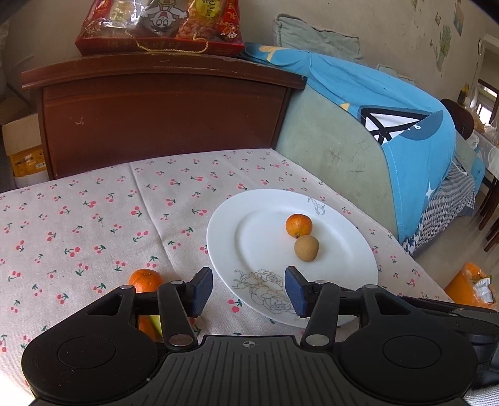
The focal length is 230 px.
- At which pixel can you see a dark wooden cabinet, and how far away, in millimetres?
- <162, 115>, 322 millimetres
- Give a pixel on a brown round fruit, and its distance along the optical axis in millimetres.
- <307, 248>, 239 millimetres
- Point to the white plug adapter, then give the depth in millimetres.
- I'd need a view that shows the white plug adapter, and this one doesn't.
- Point to a blue cloth, then give the depth in millimetres.
- <389, 103>, 264 millimetres
